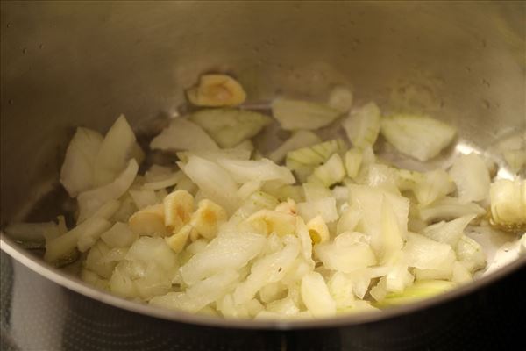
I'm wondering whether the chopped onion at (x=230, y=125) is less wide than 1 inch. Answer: Yes
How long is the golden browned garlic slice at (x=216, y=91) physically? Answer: 0.7 inches
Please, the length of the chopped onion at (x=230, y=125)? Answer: 1.0 inches
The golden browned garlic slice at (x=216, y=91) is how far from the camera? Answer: 15.0 inches
